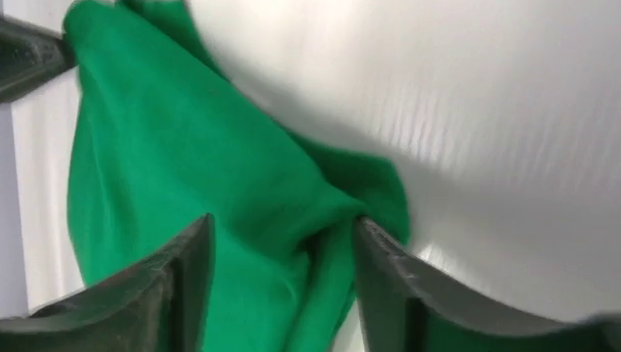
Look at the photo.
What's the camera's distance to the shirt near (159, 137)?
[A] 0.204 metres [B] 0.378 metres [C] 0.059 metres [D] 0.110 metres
A
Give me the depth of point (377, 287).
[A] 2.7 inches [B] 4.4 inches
B
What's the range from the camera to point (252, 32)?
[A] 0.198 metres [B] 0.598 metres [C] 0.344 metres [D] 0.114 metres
A
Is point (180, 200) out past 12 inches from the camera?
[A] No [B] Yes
A
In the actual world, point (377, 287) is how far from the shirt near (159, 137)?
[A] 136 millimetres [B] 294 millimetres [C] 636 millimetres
A
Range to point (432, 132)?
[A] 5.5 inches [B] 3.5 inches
A
